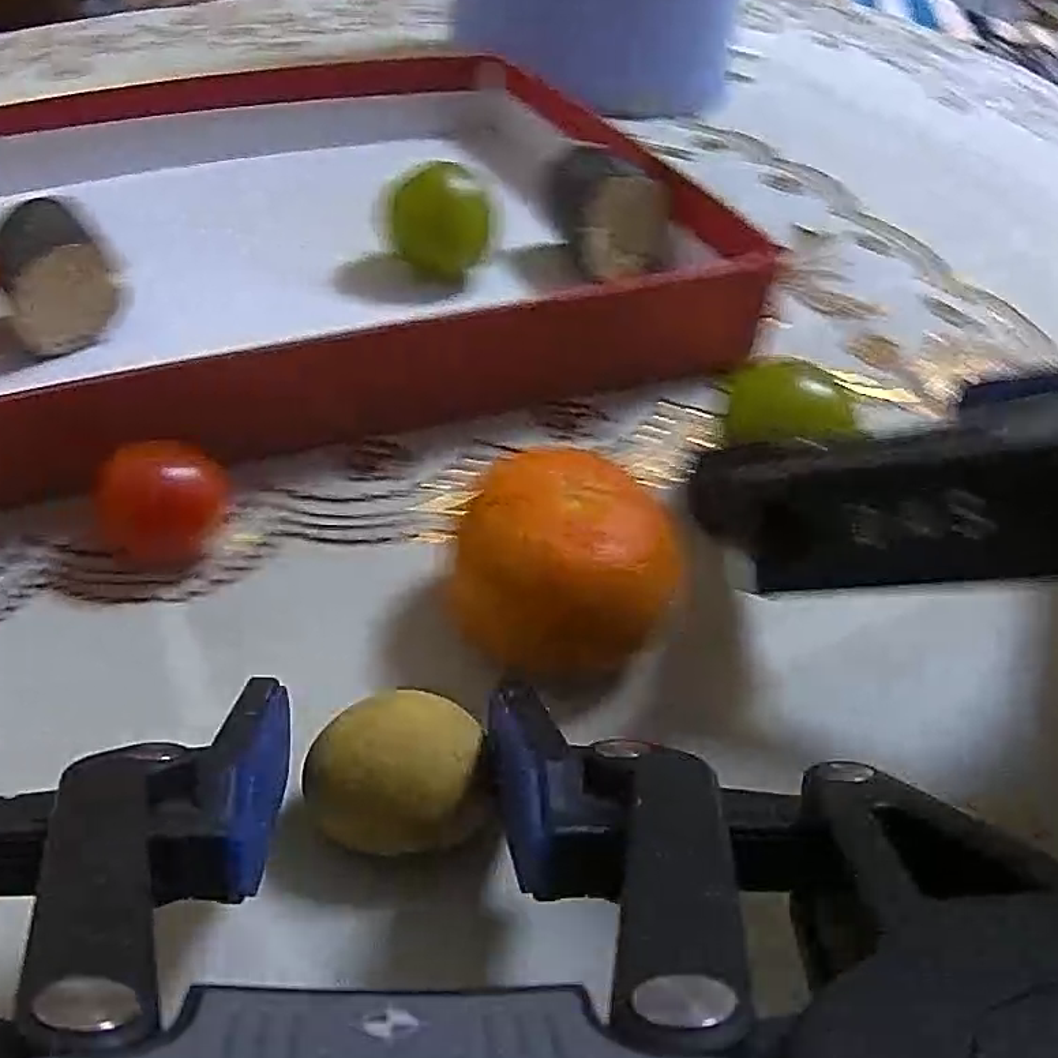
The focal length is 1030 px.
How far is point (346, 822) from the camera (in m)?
0.140
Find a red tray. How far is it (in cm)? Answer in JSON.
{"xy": [184, 421], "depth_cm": 21.9}
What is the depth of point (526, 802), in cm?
10.9
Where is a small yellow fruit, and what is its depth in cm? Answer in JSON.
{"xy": [397, 772], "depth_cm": 13.6}
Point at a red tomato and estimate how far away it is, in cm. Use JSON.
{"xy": [158, 498], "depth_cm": 19.8}
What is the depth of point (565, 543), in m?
0.173
